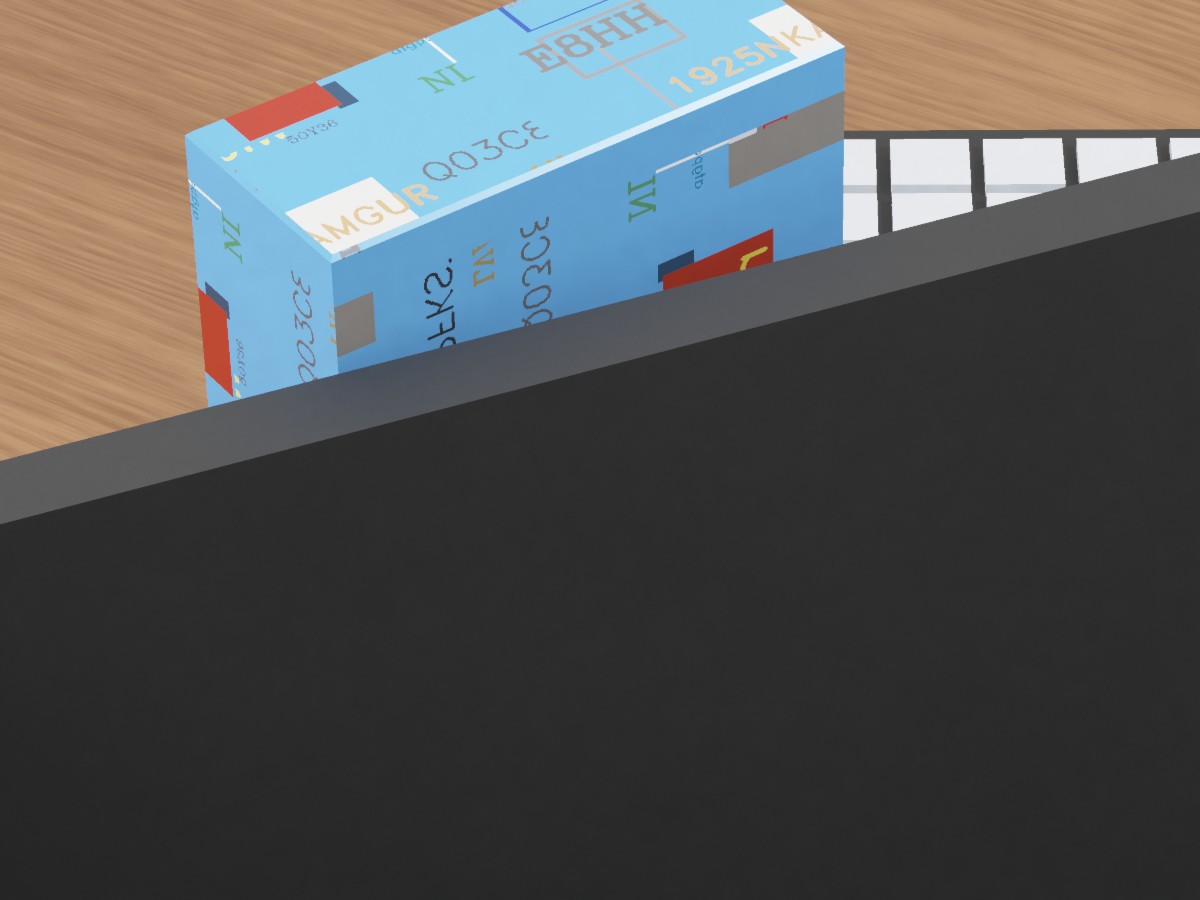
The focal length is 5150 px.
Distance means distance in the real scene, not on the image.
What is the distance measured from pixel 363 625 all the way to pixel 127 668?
3.6 centimetres

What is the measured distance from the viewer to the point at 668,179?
2.514ft

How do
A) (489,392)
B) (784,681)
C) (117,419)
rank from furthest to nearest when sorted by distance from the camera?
(117,419), (784,681), (489,392)

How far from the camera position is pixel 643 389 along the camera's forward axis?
2.444ft

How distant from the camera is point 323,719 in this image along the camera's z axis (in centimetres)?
75.9

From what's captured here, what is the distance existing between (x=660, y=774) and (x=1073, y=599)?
71mm

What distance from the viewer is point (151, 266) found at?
3.447 ft

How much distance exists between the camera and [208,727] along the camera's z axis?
751 millimetres

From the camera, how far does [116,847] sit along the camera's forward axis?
29.84 inches

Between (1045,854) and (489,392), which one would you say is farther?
(1045,854)

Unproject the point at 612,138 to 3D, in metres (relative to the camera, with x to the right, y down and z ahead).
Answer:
(0.002, -0.046, 0.756)

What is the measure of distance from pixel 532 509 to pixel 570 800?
0.193ft

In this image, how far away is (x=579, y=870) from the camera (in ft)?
2.617

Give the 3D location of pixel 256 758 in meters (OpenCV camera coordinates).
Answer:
(-0.051, 0.045, 0.758)

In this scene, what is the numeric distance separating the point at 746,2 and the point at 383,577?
0.108 m

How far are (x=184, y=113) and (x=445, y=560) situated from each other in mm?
361

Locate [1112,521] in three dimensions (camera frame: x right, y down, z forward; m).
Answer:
(0.079, 0.011, 0.798)

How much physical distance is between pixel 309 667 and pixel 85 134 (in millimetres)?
357

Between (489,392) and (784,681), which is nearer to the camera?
(489,392)

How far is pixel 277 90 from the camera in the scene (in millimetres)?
1100

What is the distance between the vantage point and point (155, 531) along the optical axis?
72.6 centimetres

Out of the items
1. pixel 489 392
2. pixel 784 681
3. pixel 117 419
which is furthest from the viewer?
pixel 117 419
